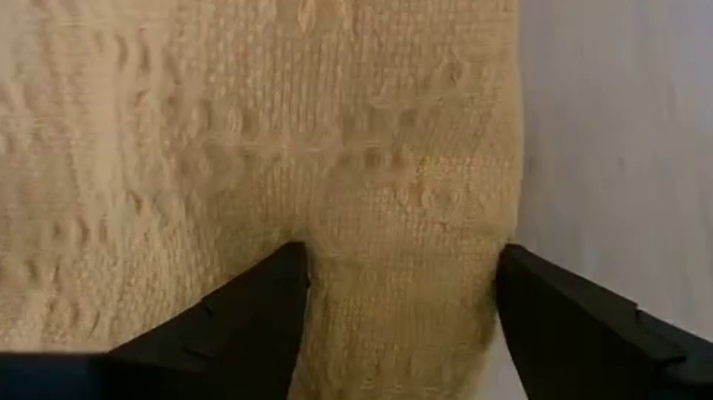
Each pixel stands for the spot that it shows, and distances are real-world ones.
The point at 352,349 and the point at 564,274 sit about 4.9 cm from each other.
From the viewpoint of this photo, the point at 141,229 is 11.0 cm away.
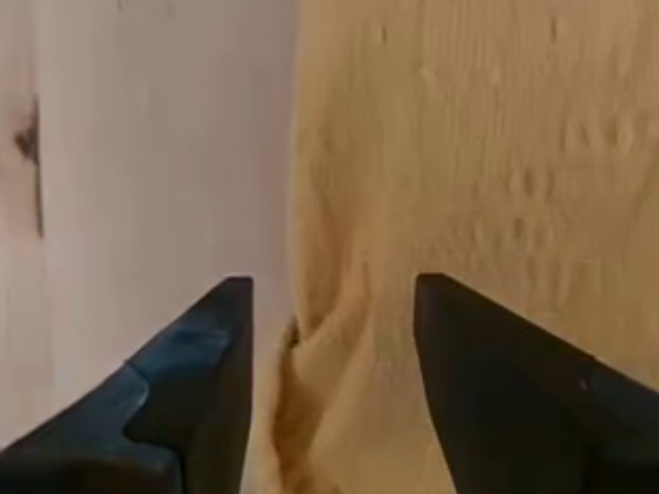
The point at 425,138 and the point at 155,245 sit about 7.0 cm from each other.
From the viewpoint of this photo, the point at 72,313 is 16.5 cm away.
